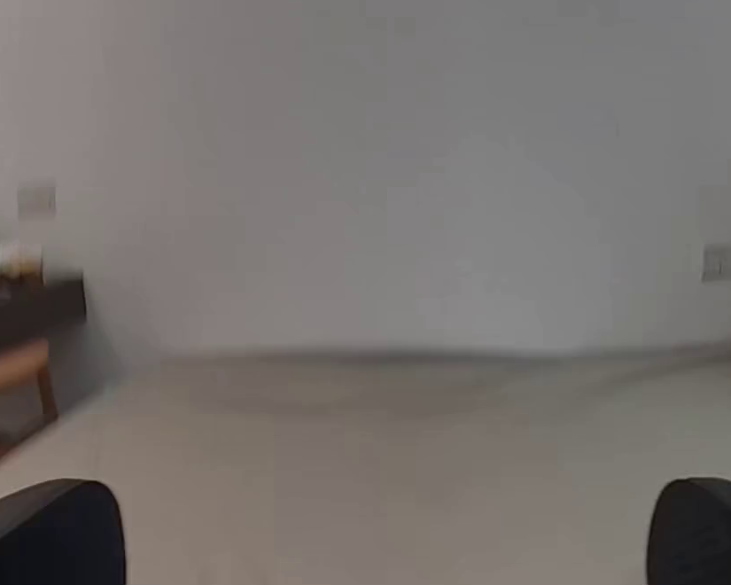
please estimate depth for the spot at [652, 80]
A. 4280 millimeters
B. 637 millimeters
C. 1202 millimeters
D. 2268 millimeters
C
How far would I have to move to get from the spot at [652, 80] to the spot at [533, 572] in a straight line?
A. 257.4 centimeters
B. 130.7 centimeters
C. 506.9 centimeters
B
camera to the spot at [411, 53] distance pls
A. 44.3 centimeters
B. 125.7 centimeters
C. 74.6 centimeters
B
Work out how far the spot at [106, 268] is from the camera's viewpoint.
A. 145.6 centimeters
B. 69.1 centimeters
A
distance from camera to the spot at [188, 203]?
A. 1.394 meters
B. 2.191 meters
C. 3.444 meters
A
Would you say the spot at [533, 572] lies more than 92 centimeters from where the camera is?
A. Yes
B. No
B
